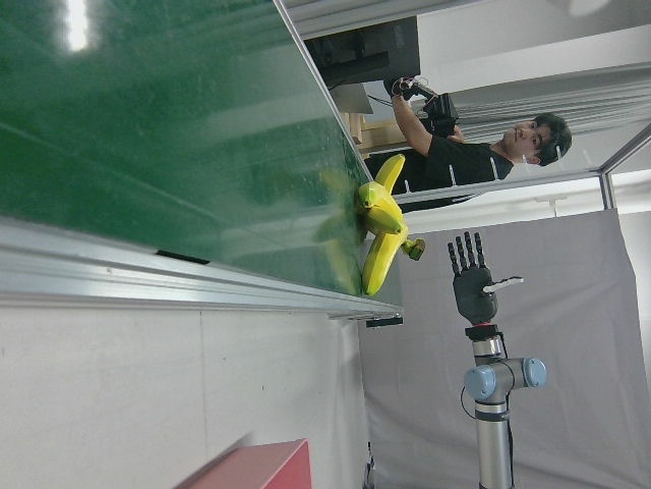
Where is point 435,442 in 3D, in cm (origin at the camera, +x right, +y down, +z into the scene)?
(38.3, 69.5, 164.8)

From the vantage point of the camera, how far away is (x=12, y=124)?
0.131 meters

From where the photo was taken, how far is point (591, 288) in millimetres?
1586

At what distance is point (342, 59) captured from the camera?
4.207 ft

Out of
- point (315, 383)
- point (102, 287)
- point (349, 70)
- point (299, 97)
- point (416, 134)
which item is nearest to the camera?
point (102, 287)

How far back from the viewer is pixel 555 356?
1.586 meters

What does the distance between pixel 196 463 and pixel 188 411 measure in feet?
0.220

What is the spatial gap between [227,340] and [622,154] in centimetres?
134.7

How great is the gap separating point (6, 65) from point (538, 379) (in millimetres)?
1288

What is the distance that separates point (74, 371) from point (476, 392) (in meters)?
0.967

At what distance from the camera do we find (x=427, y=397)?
1670mm

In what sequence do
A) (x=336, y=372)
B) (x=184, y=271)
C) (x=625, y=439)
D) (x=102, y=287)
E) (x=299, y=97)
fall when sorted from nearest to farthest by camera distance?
(x=102, y=287), (x=184, y=271), (x=299, y=97), (x=336, y=372), (x=625, y=439)

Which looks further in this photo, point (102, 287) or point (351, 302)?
point (351, 302)

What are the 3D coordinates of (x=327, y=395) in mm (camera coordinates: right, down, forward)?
(0, 397, 1233)

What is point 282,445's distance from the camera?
67.3 cm

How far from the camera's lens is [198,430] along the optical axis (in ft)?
1.963

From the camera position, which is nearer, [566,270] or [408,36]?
[408,36]

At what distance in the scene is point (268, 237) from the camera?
327 millimetres

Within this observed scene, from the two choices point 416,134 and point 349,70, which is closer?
point 349,70

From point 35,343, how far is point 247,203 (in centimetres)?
22.3

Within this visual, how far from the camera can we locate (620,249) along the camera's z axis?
1.585m

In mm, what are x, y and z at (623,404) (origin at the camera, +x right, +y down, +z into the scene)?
(964, 521, 1521)

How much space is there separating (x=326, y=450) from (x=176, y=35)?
111.8 cm
